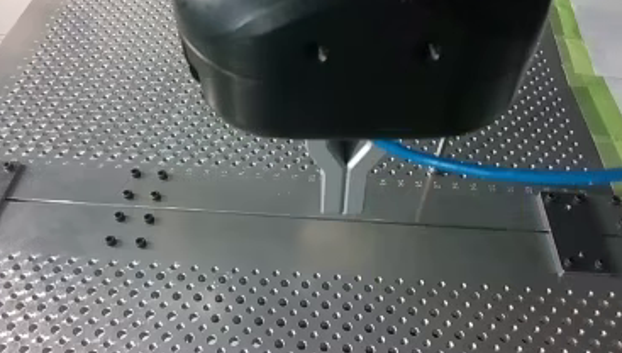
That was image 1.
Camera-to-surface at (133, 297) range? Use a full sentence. The distance from the camera to the surface at (133, 297) is 18.8in.
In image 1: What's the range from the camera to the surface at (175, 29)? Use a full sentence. The surface at (175, 29) is at a depth of 29.8in.
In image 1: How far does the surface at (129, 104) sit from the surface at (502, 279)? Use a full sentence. The surface at (502, 279) and the surface at (129, 104) sit about 18.9in from each other.
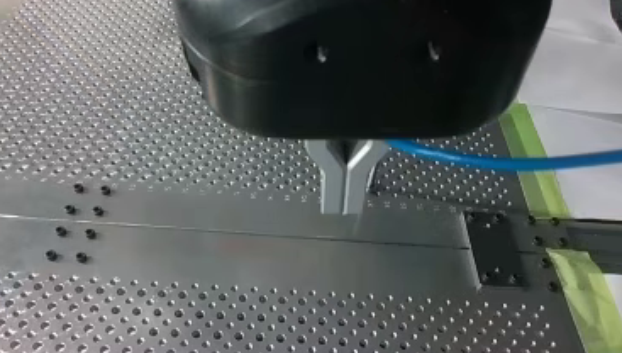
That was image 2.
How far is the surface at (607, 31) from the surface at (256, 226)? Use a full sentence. Measured point to point, the surface at (607, 31) and the surface at (256, 226) are 31.3in apart.
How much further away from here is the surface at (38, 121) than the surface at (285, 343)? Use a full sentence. Subtracting the depth of the surface at (285, 343) from that of the surface at (38, 121) gives 6.4in.
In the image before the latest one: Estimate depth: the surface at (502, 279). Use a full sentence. From the lens, the surface at (502, 279) is about 19.8in away.
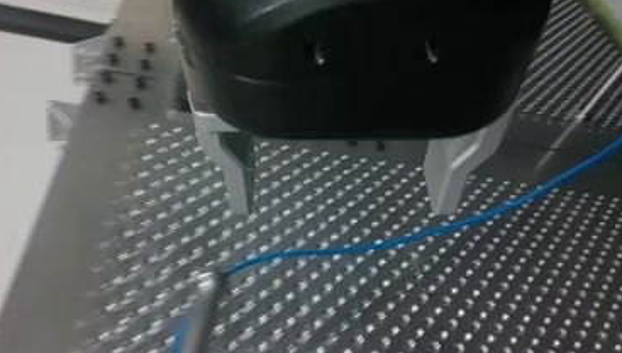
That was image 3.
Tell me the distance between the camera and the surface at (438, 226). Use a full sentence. The camera is separated from the surface at (438, 226) by 18.5in.
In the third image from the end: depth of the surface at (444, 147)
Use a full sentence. By my estimate, the surface at (444, 147) is 24.3in from the camera.
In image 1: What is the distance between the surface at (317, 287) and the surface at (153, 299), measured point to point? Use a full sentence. distance from the surface at (317, 287) to the surface at (153, 299) is roughly 6.1in
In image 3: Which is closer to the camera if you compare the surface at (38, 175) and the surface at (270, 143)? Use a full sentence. Comparing how far the surface at (38, 175) and the surface at (270, 143) are from the camera, the nearer is the surface at (38, 175).
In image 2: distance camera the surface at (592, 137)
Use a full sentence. The z-distance from the camera to the surface at (592, 137) is 29.0in.
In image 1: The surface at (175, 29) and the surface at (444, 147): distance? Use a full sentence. distance from the surface at (175, 29) to the surface at (444, 147) is roughly 16.7in
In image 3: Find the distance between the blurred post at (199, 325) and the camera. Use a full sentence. The blurred post at (199, 325) lies at roughly 8.0in from the camera.
